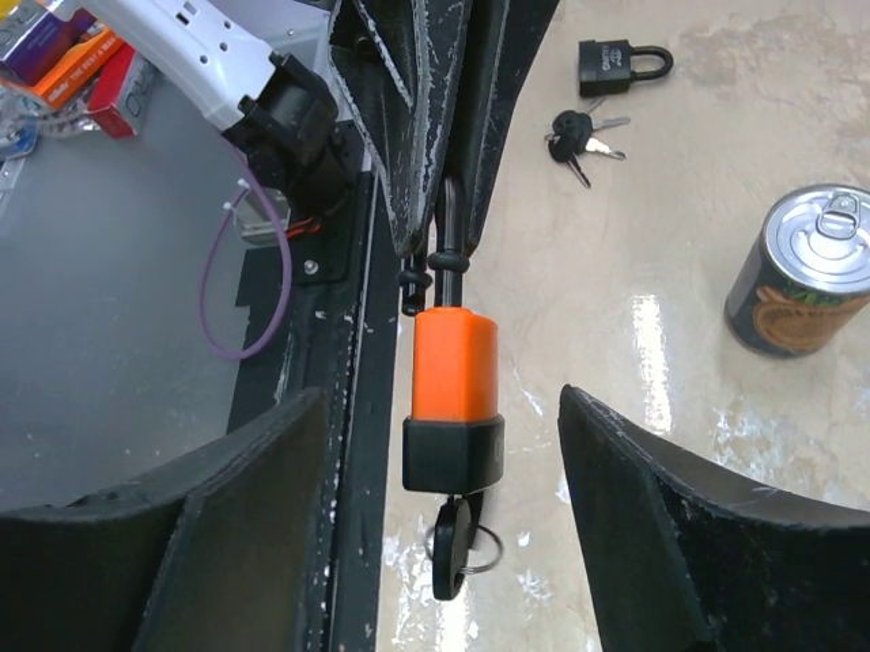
(1) In order to align with the can, should the arm translate left or right?
(A) left (B) right
Solution: B
(2) If we only count the gripper's forward direction, how far is the can from the fingertips?
(A) 13.9 cm (B) 7.8 cm (C) 43.7 cm (D) 24.6 cm
Solution: A
(3) Estimate the camera's range to the black key.
(A) 7.3 cm (B) 12.1 cm
Solution: B
